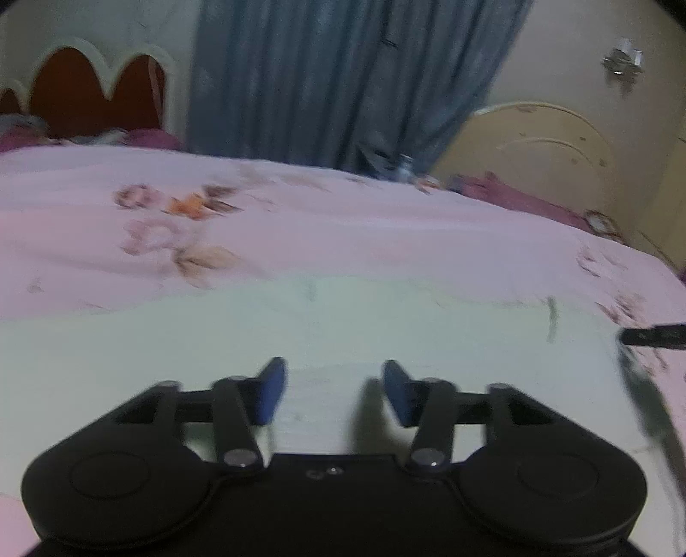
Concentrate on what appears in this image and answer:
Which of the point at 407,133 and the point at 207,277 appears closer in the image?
the point at 207,277

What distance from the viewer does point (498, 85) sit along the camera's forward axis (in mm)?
1191

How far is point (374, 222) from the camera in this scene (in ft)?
1.04

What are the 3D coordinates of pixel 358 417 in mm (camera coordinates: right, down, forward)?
(12, 65, 156)

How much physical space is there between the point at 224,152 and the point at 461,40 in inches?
48.38

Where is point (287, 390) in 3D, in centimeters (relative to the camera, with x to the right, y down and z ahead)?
(-2.5, 5.2, 15.9)

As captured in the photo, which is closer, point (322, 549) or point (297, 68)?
point (322, 549)

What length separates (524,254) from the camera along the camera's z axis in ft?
1.16

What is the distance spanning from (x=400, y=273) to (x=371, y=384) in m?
0.12

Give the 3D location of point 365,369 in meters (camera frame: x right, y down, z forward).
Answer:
(0.017, 0.046, 0.180)

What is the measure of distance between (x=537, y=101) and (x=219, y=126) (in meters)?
1.62

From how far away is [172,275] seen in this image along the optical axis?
7.97 inches

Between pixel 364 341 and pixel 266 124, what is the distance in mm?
1348

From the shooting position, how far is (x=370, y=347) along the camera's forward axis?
0.19 metres

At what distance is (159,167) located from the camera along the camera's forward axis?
12.26 inches

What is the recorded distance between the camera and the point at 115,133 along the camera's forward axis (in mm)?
1097

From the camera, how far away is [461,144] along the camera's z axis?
1.38 m

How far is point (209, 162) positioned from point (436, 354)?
0.34 m

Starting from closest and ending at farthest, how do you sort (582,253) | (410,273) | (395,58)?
(410,273)
(582,253)
(395,58)

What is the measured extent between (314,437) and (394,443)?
0.04 m

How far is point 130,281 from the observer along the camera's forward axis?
0.19 meters

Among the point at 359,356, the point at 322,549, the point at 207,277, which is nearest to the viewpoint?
the point at 322,549

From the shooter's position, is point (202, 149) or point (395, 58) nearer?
point (395, 58)
